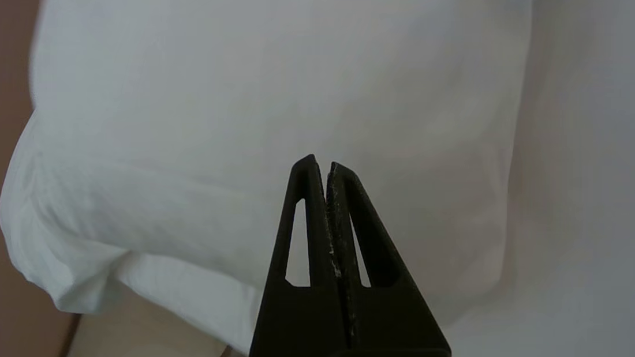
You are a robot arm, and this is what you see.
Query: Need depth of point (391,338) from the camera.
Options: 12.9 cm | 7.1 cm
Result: 7.1 cm
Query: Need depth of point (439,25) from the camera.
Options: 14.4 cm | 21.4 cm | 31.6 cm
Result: 14.4 cm
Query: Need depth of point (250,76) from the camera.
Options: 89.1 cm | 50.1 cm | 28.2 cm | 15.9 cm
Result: 15.9 cm
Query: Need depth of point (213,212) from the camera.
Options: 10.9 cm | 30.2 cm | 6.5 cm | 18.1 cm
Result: 18.1 cm
